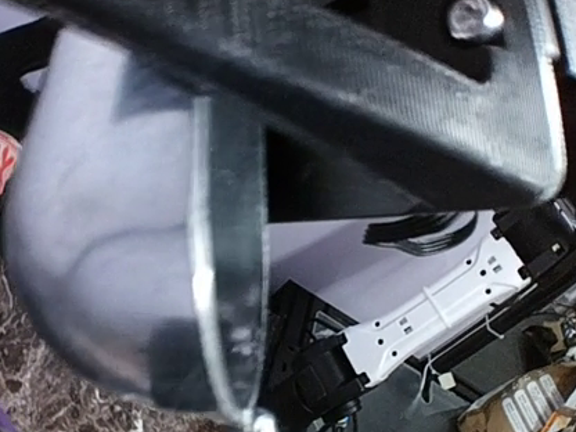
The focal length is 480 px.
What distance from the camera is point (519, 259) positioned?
1.365ft

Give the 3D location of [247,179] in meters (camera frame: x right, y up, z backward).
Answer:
(-0.005, 0.005, -0.060)

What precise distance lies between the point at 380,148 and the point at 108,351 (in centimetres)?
4.4

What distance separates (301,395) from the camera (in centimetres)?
50.5

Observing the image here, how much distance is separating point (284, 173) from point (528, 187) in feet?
0.204

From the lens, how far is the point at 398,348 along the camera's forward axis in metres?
0.442

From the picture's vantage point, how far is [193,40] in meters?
0.043

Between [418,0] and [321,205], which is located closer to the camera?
[418,0]

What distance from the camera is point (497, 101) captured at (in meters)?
0.056

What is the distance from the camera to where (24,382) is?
0.397 meters

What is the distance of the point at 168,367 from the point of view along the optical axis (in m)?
0.059

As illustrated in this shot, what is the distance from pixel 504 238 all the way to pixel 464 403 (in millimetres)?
487

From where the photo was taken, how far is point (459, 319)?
1.411ft

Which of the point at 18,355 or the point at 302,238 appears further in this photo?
the point at 302,238

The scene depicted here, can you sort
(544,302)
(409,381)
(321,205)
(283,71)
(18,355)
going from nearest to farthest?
(283,71)
(321,205)
(18,355)
(544,302)
(409,381)

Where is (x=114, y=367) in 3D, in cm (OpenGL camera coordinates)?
(-2.4, -2.1, -6.1)

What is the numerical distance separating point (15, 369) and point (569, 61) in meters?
0.492

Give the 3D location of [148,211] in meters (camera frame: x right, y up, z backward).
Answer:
(-0.017, 0.001, -0.057)

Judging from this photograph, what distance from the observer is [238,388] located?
0.063 meters

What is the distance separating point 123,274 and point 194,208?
0.013 m

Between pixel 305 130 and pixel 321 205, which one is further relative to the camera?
pixel 321 205

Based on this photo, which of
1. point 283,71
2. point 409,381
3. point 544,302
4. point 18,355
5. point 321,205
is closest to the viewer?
point 283,71

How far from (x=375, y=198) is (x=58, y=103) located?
0.063m
